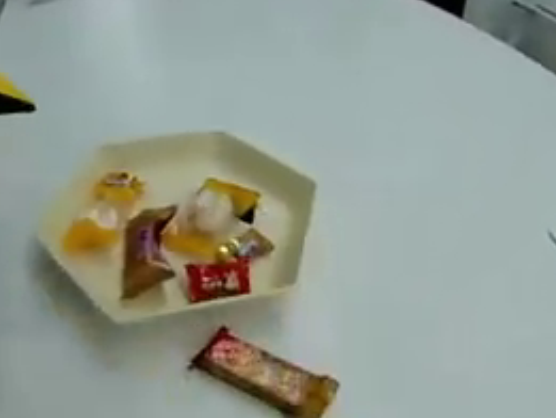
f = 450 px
(1) Pushing the brown snack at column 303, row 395 over toward the red bar wrapper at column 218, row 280: left or right, camera view?
Solution: left
(2) In standard image coordinates, is the x value of the tray at column 175, row 163 greater than half the image width?
Solution: no
(3) If y coordinates were measured upward from the bottom edge of the photo, which of the brown snack or the red bar wrapper would have the larger y?
Solution: the red bar wrapper
(4) Which way, leftward or rightward in the camera's view, must the brown snack be slid to knock into the red bar wrapper?
Solution: leftward
